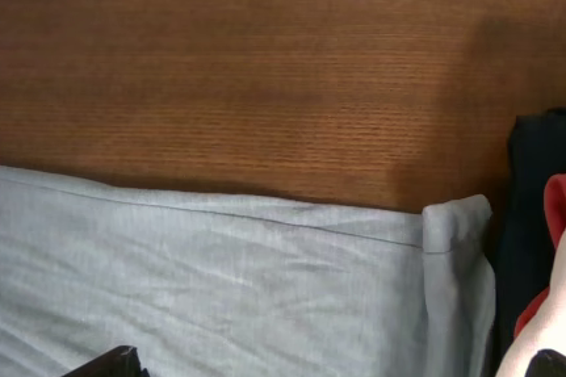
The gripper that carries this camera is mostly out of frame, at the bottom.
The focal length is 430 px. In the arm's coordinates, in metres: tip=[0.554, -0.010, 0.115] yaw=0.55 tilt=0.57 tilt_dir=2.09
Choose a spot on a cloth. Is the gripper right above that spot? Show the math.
Cloth: at (301, 311)
Spot straight below the gripper: (330, 317)
Error right in the image: about -0.015 m
Error up in the image: about 0.003 m
Image right, in the arm's axes = (cos(yaw), sin(yaw)) = (cos(0.55), sin(0.55)) = (0.853, 0.523)
Image up, in the arm's axes = (-sin(yaw), cos(yaw)) = (-0.523, 0.853)
Move = error right * image right + error up * image up = -0.015 * (0.853, 0.523) + 0.003 * (-0.523, 0.853) = (-0.014, -0.005) m
Goal = tip + move = (0.554, -0.010) + (-0.014, -0.005) = (0.540, -0.015) m
Distance to move = sqrt((-0.014)^2 + (-0.005)^2) = 0.015 m
Lined up (within 0.02 m)? 0.015 < 0.02, so yes
